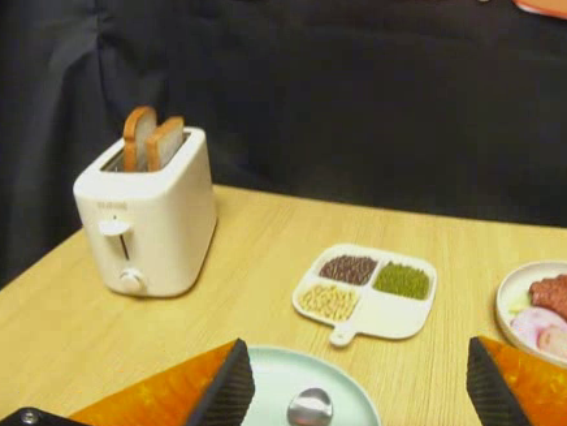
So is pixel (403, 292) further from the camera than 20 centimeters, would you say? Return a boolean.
True
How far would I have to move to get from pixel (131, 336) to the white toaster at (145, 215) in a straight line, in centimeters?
16.7 centimeters
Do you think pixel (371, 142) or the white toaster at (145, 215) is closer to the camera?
The white toaster at (145, 215)
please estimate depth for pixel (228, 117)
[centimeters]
84.6 centimeters
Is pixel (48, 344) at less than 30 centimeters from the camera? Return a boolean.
False
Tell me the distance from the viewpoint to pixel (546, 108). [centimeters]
59.0 centimeters
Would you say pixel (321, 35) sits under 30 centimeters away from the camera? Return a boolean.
False
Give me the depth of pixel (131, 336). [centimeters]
46.4 centimeters
